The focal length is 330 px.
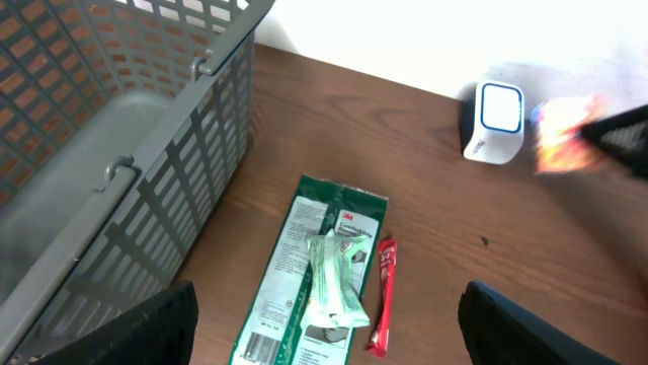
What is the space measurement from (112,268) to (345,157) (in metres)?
0.387

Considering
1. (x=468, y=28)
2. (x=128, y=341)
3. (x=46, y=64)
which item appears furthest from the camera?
(x=468, y=28)

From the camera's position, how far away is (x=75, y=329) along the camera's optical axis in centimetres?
22.2

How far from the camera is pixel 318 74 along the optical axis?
0.651 metres

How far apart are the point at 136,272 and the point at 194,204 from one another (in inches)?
3.78

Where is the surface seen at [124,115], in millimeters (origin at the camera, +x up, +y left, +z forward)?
(109, 324, 525)

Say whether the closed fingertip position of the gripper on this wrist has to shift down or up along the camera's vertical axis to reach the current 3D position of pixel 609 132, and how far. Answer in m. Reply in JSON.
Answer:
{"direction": "up", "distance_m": 0.080}

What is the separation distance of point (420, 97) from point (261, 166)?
0.348 meters

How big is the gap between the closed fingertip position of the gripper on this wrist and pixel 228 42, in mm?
235

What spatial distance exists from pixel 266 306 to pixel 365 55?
48.4 cm

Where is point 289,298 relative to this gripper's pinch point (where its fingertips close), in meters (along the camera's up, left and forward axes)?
(-0.114, 0.046, 0.324)

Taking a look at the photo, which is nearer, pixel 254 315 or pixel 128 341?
pixel 128 341

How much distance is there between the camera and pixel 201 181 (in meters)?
0.348

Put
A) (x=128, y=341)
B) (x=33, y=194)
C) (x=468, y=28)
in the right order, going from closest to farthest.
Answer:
1. (x=128, y=341)
2. (x=33, y=194)
3. (x=468, y=28)

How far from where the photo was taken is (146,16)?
411mm

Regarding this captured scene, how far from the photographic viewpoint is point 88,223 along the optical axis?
0.175 meters

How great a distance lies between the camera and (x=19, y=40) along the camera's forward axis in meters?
0.364

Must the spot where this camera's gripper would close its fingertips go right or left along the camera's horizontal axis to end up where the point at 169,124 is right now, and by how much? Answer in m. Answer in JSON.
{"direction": "left", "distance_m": 0.105}

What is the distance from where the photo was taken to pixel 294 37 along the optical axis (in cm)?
64.0

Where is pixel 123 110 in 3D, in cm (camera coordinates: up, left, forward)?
(11.8, 32.8, 52.8)

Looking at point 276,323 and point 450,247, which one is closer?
point 276,323

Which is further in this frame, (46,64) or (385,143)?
(385,143)

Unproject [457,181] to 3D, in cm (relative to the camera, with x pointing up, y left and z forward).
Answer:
(0.2, -22.5, 56.3)

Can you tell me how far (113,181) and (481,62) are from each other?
1.987 ft

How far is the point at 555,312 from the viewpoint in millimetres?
468

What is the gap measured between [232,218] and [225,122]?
17.8cm

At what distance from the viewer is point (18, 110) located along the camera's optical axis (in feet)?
1.269
